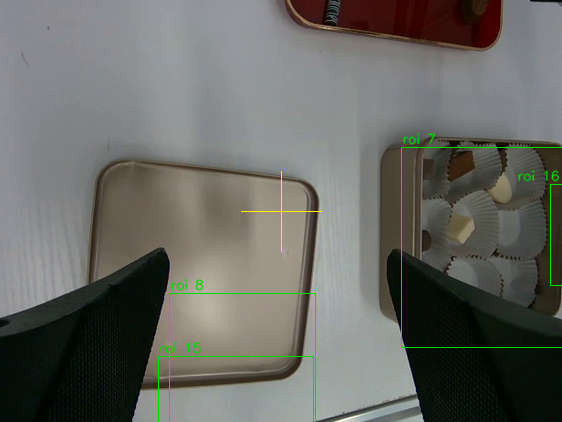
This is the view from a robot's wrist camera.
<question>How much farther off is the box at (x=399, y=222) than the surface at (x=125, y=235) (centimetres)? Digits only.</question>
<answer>4.5</answer>
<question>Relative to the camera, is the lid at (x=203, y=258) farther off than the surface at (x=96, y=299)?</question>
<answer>Yes.</answer>
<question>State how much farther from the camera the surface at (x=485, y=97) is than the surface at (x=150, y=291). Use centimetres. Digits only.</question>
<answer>26.3</answer>
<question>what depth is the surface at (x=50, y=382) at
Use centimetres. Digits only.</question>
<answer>7.4</answer>
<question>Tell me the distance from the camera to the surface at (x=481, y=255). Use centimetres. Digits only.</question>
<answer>36.7</answer>
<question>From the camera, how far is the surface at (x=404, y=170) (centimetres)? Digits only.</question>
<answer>32.6</answer>
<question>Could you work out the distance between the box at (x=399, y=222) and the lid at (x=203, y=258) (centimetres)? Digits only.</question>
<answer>18.1</answer>
